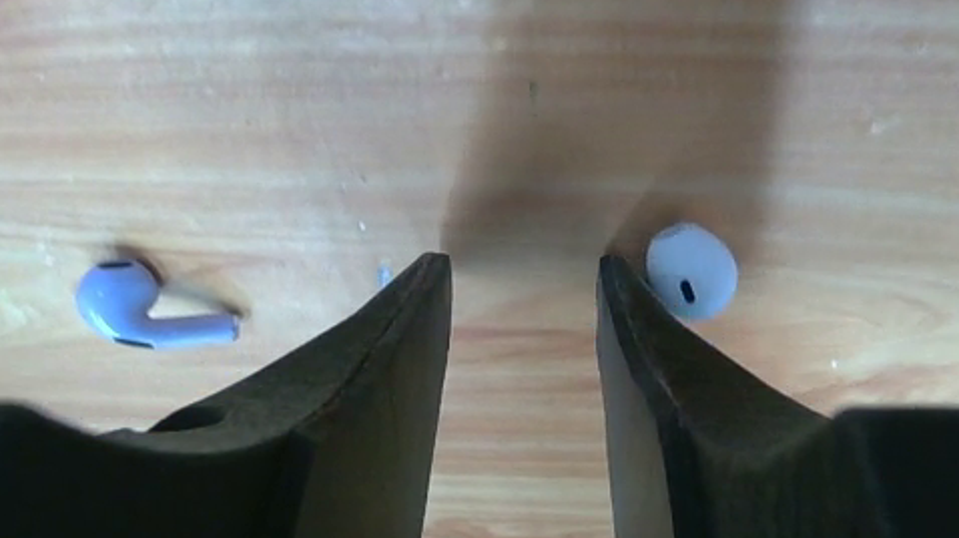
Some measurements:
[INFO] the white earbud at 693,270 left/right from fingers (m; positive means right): 0.031
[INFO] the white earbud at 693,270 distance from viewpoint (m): 0.139
